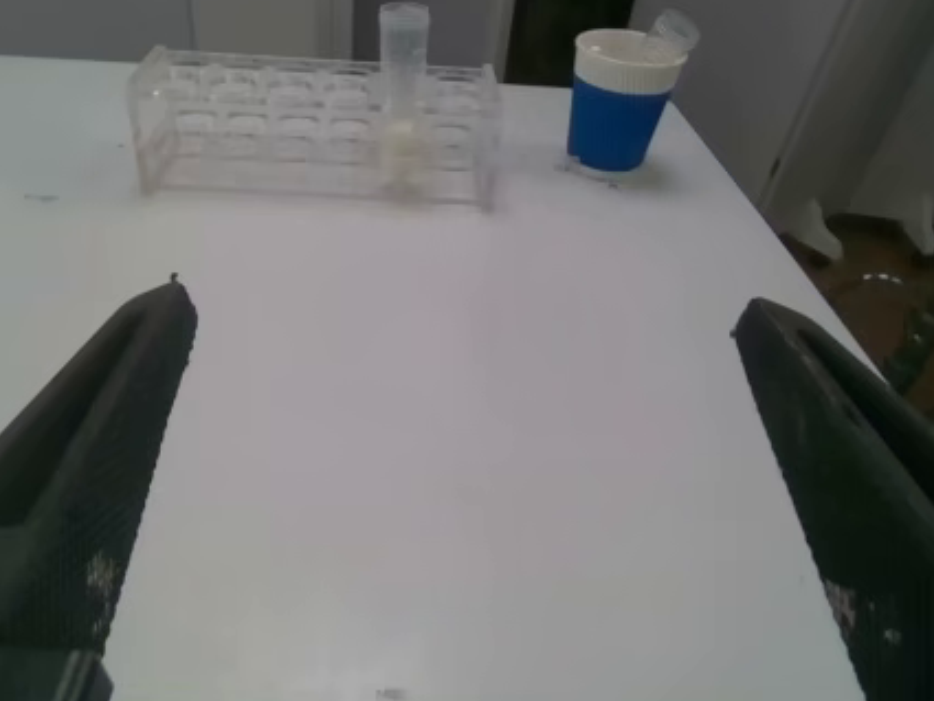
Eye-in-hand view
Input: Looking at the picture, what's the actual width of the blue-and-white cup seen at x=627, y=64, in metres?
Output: 0.064 m.
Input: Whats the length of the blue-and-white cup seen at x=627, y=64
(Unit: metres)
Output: 0.100 m.
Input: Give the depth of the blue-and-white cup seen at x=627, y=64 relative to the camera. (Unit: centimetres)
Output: 48.0 cm.
